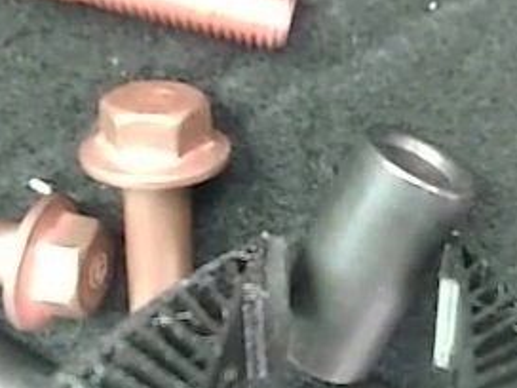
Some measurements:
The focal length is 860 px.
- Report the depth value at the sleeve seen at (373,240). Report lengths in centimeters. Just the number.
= 13.4
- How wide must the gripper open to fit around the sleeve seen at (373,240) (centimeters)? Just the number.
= 1.9
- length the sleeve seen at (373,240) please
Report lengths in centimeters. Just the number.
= 4.2
